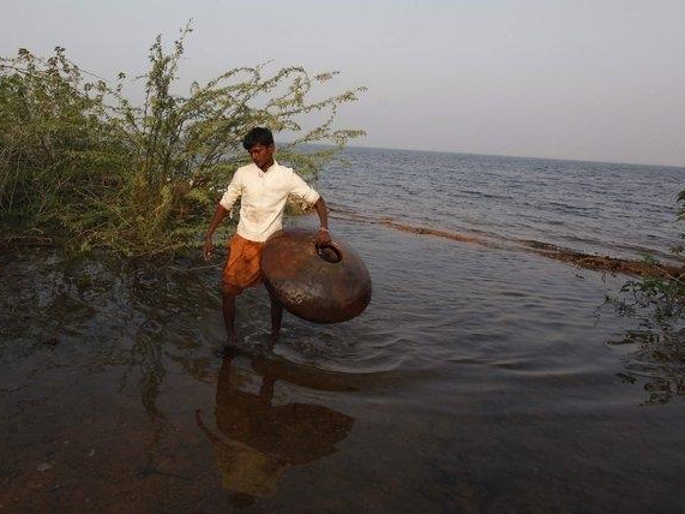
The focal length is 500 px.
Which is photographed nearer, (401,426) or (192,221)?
(401,426)

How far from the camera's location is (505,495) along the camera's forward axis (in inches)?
102

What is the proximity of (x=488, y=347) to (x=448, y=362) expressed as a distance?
628mm

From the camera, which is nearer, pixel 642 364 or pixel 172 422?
pixel 172 422

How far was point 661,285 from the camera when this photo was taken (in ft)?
20.0

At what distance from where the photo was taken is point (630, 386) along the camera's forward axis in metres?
4.11

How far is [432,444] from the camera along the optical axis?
300 centimetres

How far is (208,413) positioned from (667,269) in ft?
25.7

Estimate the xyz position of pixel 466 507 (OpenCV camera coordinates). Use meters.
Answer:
(0.61, 1.23, 2.47)

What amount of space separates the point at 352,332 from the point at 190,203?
329cm

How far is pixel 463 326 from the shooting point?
5.31 m

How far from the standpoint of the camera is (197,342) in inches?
164

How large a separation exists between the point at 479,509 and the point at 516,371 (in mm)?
1935

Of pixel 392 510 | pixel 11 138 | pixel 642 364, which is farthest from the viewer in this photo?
pixel 11 138

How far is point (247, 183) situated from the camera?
385 centimetres

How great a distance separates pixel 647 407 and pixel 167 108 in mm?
5695

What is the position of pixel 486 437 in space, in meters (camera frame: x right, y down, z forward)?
(0.89, 1.12, 3.13)

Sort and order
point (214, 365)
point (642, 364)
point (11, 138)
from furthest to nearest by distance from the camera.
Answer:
point (11, 138)
point (642, 364)
point (214, 365)

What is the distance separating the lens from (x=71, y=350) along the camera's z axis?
370cm

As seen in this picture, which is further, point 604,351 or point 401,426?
point 604,351

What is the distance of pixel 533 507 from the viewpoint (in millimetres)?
2521

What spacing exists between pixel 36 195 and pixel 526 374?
274 inches

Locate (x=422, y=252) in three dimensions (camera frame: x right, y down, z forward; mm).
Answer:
(1464, -76, 9179)
